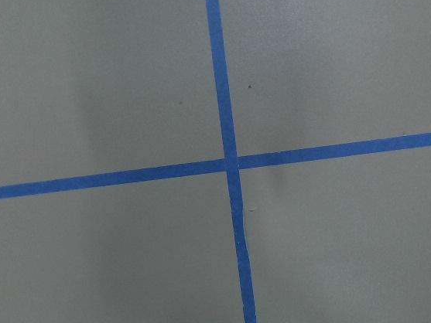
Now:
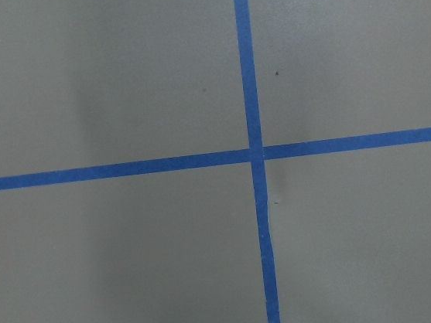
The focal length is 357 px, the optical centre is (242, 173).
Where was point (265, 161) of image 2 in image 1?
[240, 171]
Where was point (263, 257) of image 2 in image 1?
[239, 263]
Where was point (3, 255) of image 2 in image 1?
out of view
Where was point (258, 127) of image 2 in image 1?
[232, 138]
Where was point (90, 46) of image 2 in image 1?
[71, 63]
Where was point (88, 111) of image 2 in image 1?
[70, 124]
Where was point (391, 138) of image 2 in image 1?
[360, 147]
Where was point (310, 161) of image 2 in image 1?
[283, 170]
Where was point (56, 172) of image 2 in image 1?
[40, 183]
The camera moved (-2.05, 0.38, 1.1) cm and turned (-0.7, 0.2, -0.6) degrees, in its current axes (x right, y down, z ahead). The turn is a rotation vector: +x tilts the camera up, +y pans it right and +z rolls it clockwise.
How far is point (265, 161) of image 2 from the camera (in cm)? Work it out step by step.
Match in image 1: (240, 171)
Lens distortion: small
Corrected for the turn = (240, 171) rotated by (0.7, -0.2, 0.6) degrees = (239, 167)
Shift in x = 239 − 265 = -26 px
Pixels from centre = 239 − 242 = -3 px
Depth = (focal length × move right − pixels from centre × move ahead) ÷ shift = (357 × (-2.05) − (-3) × 1.1) ÷ (-26) = (-731.85 − (-3.3)) ÷ (-26) = -728.55 ÷ (-26) = 28.0 cm
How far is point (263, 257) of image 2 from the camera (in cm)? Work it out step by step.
Match in image 1: (239, 263)
Lens distortion: small
Corrected for the turn = (239, 263) rotated by (0.7, -0.2, 0.6) degrees = (237, 258)
Shift in x = 237 − 263 = -26 px
Pixels from centre = 237 − 242 = -5 px
Depth = (focal length × move right − pixels from centre × move ahead) ÷ shift = (357 × (-2.05) − (-5) × 1.1) ÷ (-26) = (-731.85 − (-5.5)) ÷ (-26) = -726.35 ÷ (-26) = 27.9 cm
